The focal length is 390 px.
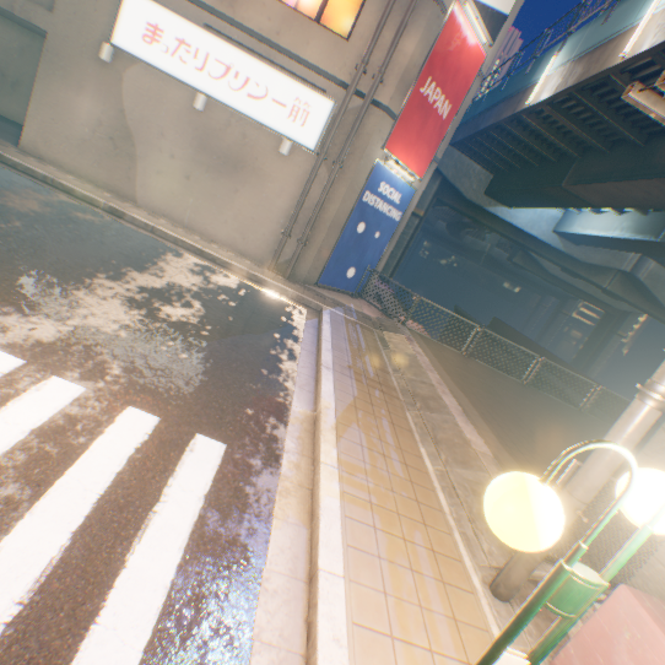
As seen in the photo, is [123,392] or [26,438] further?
[123,392]

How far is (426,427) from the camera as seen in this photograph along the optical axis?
6.69m

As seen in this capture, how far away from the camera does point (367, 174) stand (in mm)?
12220

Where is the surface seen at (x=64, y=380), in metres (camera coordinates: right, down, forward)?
(-2.75, 0.50, 4.03)

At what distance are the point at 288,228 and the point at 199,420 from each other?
337 inches

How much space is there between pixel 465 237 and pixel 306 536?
70.3m

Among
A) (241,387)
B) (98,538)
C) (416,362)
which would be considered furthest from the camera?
(416,362)

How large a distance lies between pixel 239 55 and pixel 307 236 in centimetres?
518

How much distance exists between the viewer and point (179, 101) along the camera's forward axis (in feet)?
36.5

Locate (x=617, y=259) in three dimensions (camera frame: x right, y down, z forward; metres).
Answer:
(19.54, -5.01, 26.89)

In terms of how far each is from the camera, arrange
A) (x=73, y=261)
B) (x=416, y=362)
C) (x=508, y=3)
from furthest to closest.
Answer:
1. (x=508, y=3)
2. (x=416, y=362)
3. (x=73, y=261)

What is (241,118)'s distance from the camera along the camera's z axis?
11304 millimetres

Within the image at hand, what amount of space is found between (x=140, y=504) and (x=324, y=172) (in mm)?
10731

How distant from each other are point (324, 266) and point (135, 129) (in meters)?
6.89

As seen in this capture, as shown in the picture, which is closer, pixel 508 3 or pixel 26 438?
pixel 26 438

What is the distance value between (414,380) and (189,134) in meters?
9.56

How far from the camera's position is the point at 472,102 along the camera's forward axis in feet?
77.9

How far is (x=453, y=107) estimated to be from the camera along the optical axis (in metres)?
13.1

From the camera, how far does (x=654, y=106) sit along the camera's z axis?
2693 mm

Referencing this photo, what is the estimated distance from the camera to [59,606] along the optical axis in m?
2.35

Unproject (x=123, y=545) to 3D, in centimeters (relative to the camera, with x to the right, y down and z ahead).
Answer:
(-150, 152, 284)

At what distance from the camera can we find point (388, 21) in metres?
10.6
